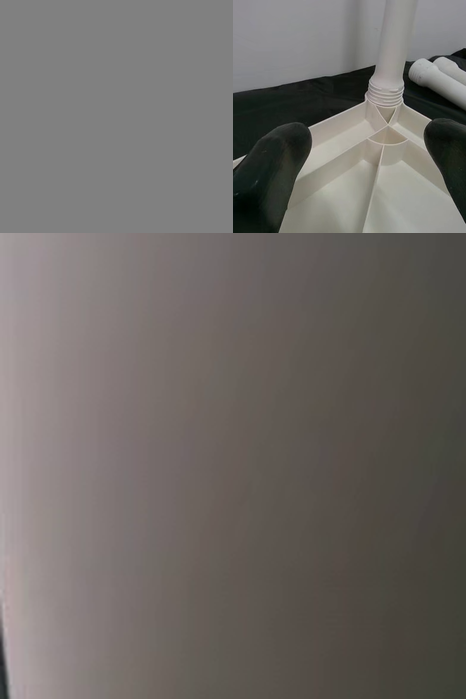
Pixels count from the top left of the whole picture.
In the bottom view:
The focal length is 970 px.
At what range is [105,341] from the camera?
0.156 ft

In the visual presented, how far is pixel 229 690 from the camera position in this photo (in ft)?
0.168

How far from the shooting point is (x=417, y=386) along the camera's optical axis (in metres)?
0.043

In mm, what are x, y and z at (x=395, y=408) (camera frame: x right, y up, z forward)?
(7, 3, 44)

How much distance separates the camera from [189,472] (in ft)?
0.156

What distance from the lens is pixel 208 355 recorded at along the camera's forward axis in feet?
0.148

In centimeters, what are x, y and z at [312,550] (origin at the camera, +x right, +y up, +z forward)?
(0.4, -0.4, 4.7)

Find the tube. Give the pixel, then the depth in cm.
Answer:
(374, 490), 4.5 cm

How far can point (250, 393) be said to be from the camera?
4.5cm

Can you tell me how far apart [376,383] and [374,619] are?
1.2 cm

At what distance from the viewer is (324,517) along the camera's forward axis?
0.046 metres

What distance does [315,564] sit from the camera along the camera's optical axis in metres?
0.047
